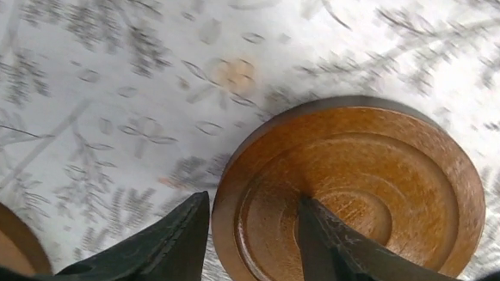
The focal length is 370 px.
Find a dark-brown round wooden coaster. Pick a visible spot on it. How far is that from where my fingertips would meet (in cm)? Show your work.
Where the fingertips would meet: at (252, 206), depth ≈ 14.9 cm
Dark-brown round wooden coaster: at (354, 151), depth ≈ 13.6 cm
Ahead = object depth - fingertip depth = 13.6 - 14.9 = -1.3 cm
Right of the fingertips ≈ 3.7 cm
Down from the fingertips ≈ -2.2 cm
Straight-line distance = √(ahead² + right² + down²) = √((-1.3)² + 3.7² + (-2.2)²) = 4.5 cm
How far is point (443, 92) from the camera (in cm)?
13.6
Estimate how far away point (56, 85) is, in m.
0.14
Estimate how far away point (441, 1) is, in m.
0.12
